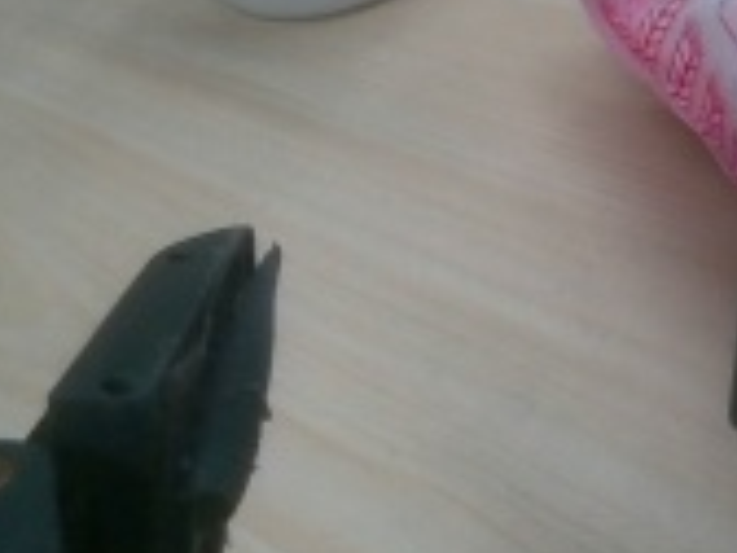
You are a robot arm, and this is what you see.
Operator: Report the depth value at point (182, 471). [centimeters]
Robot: 7.5 centimetres
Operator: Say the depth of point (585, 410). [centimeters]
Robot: 15.9 centimetres
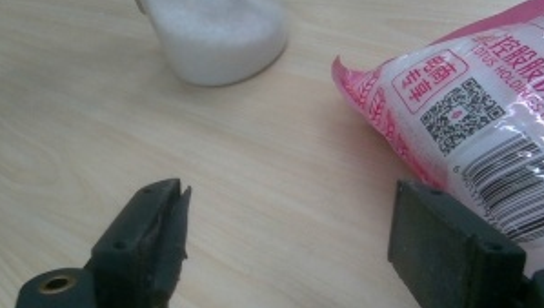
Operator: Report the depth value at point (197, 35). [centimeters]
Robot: 21.8 centimetres
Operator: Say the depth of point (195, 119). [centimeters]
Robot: 22.9 centimetres
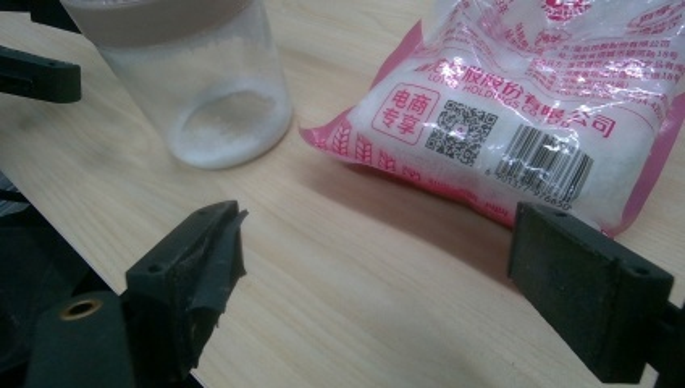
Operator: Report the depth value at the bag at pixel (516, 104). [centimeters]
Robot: 13.1 centimetres
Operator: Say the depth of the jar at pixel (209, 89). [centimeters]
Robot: 16.6 centimetres
